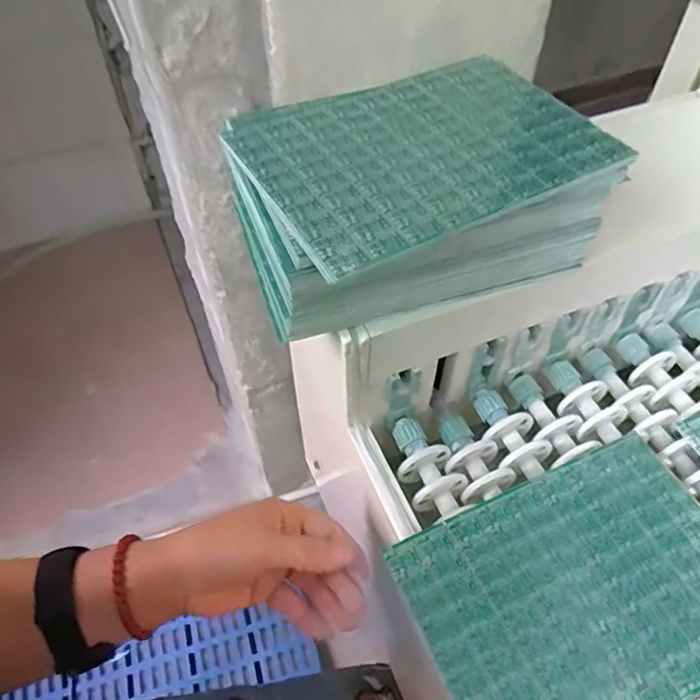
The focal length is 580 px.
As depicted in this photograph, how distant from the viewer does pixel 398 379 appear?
397mm

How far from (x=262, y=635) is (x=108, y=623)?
0.28m

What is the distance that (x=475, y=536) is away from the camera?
36.4 cm

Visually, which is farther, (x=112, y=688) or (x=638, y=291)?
(x=112, y=688)

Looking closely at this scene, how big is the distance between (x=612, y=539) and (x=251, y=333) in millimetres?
655

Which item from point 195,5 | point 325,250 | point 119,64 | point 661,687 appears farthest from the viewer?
point 119,64

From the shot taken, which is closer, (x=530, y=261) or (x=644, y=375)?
(x=530, y=261)

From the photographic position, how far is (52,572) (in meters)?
0.38

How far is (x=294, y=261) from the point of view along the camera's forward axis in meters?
0.29

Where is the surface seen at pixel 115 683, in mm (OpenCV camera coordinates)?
(-235, 333, 580)

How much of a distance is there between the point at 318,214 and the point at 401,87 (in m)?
0.14

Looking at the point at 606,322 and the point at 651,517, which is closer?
the point at 651,517

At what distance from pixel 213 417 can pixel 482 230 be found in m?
1.40

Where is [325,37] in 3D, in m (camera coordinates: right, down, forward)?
(-0.026, -0.331, 0.614)

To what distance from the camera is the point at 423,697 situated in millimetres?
637

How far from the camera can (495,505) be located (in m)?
0.38

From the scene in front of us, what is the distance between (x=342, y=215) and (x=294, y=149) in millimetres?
67

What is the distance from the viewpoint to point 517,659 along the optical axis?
0.32m

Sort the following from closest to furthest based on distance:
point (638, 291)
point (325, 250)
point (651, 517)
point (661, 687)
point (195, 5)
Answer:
point (325, 250), point (661, 687), point (651, 517), point (638, 291), point (195, 5)

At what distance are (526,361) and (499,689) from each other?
23.3cm

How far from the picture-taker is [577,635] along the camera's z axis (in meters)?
0.33

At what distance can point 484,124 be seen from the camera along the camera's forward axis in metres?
0.35

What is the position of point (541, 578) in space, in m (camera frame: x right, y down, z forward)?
(0.116, 0.138, 0.350)
